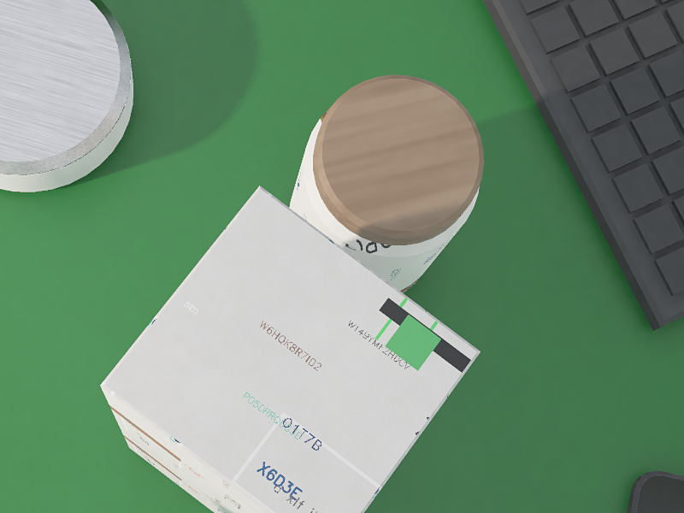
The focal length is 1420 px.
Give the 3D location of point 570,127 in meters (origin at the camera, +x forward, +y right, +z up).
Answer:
(0.594, 0.096, 0.054)

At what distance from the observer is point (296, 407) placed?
0.370 meters

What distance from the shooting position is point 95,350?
1.860 feet

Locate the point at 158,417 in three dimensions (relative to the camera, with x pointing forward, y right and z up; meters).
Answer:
(0.366, -0.047, -0.042)

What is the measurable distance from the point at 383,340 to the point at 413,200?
0.347 feet

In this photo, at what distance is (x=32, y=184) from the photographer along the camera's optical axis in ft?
1.843

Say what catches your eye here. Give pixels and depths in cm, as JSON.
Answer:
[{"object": "jar", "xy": [392, 174], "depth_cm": 47.4}]

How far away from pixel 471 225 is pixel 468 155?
11.9cm

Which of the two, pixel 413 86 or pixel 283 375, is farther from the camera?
pixel 413 86

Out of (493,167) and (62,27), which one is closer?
(62,27)

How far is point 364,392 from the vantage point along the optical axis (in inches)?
14.69

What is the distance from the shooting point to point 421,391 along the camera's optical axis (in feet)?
1.230

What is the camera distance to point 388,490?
568 millimetres

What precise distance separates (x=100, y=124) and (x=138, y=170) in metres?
0.038

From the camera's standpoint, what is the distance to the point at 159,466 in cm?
52.9

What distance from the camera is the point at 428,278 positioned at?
58.8 centimetres

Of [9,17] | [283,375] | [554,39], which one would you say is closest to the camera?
[283,375]
